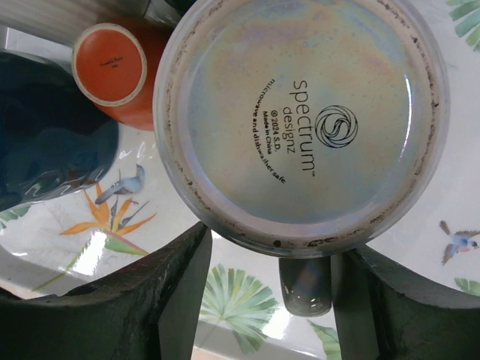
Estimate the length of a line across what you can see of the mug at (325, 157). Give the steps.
Actual size: about 8.0 cm
Edge pixels: (161, 157), (439, 157)
Apparent size = 439 - 161 = 278 px
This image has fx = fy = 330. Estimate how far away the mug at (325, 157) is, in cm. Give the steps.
Depth = focal length * actual size / apparent size = 330 * 8.0 / 278 = 9.5 cm
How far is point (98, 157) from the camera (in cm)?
20.2
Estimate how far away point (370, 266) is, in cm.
9.1
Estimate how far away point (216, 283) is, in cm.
23.2
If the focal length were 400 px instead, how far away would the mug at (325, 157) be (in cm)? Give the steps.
Depth = focal length * actual size / apparent size = 400 * 8.0 / 278 = 11.5 cm
